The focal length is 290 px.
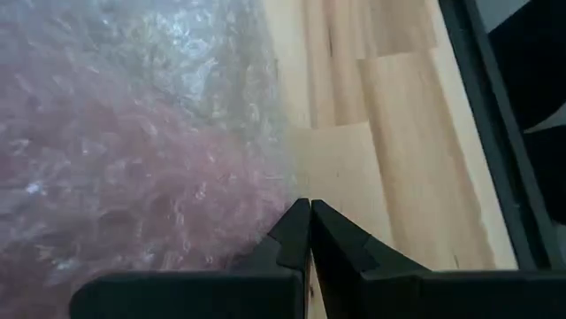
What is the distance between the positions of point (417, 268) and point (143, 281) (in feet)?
0.17

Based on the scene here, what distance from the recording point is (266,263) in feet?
0.20

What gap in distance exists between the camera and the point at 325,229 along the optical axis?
80 millimetres

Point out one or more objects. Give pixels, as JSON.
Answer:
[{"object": "clear bubble-wrap sheet", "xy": [133, 133]}]

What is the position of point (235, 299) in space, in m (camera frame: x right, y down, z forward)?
(-0.006, 0.017, 0.035)

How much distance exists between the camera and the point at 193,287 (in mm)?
34

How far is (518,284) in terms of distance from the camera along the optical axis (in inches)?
1.35

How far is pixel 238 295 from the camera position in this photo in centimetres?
3.4

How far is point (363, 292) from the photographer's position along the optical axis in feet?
0.18

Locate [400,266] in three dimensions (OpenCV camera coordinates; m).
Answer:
(0.024, 0.021, 0.059)

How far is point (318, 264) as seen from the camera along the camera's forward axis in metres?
0.09

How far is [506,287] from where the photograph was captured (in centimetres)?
3.4
